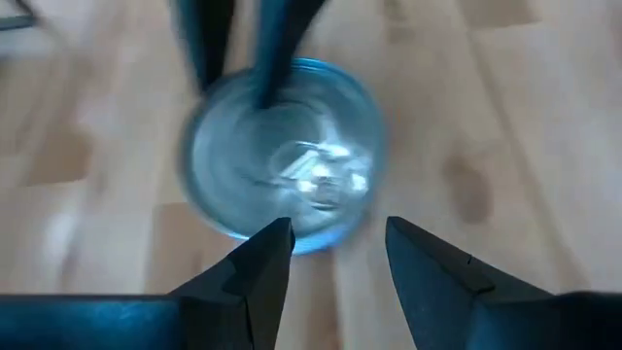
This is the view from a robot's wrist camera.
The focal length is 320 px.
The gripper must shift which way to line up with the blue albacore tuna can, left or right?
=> Left.
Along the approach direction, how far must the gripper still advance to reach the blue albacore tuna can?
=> 2.8cm.
